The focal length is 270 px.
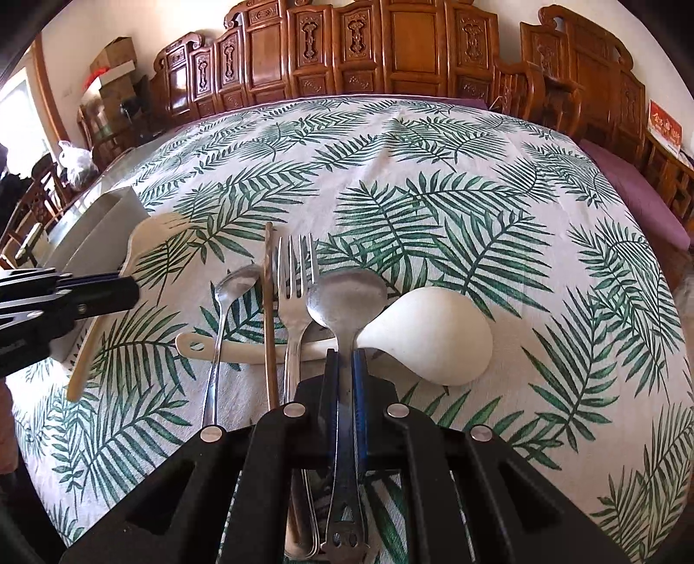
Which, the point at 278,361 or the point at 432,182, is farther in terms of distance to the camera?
the point at 432,182

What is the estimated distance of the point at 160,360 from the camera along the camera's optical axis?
0.141 metres

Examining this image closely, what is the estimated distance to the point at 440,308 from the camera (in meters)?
0.111

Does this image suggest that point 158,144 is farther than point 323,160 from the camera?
Yes

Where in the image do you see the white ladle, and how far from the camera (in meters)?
(433, 334), 0.109 meters

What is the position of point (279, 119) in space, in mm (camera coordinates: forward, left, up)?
(408, 123, 321)

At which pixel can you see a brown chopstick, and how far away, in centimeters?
(268, 303), 15.6 centimeters

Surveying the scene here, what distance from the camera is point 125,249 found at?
8.46 inches

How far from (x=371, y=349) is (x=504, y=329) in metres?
0.077

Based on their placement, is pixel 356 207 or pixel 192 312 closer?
pixel 192 312

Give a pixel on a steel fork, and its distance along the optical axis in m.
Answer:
(292,312), 0.151 m

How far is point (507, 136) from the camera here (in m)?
0.298

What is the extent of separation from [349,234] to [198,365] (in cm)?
13.4

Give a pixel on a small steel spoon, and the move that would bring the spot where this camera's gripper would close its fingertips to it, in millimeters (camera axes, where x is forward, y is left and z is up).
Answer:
[236,282], offset (37, 73, 43)

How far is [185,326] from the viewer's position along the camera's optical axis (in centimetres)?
15.6

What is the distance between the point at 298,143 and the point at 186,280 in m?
0.235

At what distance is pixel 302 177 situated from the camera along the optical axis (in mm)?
248

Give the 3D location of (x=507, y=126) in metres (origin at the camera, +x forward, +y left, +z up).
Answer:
(0.327, -0.277, 0.284)

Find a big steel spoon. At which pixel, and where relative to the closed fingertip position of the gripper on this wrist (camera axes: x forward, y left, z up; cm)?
(346, 292), offset (1.5, 0.1, 3.7)

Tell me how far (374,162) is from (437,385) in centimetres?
22.1

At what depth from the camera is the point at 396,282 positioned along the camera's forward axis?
158 millimetres

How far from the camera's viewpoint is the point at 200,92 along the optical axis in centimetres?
107.1
